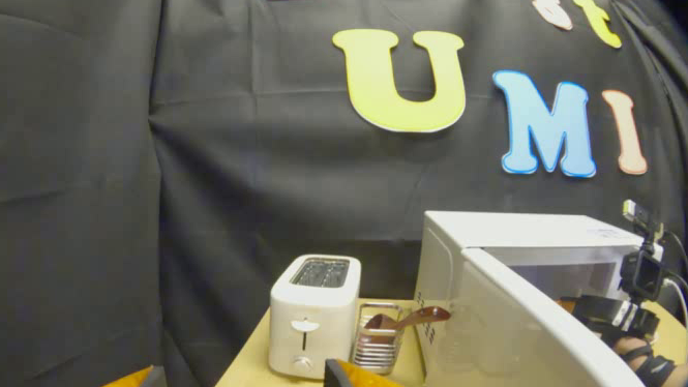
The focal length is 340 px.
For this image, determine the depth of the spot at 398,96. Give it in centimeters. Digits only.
83.0
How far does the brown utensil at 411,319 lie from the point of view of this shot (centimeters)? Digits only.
47.0
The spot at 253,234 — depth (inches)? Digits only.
33.1
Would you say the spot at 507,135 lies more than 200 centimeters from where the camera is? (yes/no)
No
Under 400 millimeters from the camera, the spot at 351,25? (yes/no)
No
